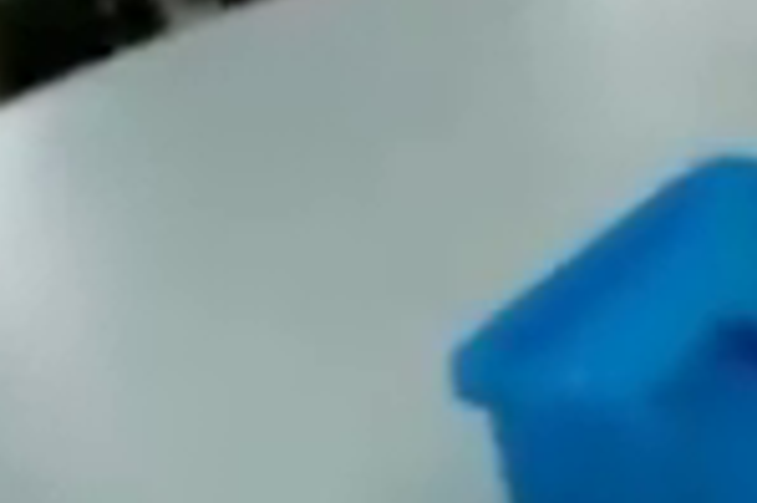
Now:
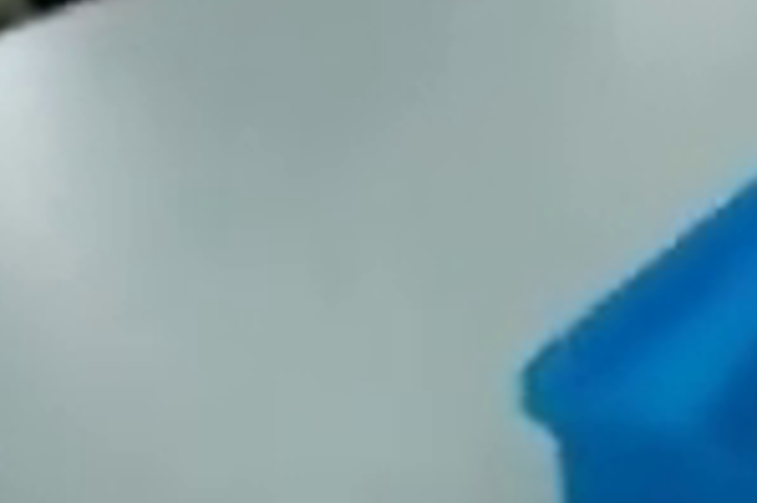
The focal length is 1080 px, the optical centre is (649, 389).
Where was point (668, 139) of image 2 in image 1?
[612, 164]
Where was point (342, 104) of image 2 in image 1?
[301, 158]
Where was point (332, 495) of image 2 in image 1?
out of view
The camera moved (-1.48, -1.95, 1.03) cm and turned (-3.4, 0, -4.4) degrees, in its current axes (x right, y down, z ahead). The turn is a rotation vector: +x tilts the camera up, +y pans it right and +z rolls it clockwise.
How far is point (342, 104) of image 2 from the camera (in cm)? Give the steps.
Same point in image 1: (301, 158)
Lens distortion: too large to triangulate
Estimated depth ~ 46.2 cm
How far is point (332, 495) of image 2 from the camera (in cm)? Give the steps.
Same point in image 1: out of view, so can't triangulate
Estimated depth ~ 26.6 cm
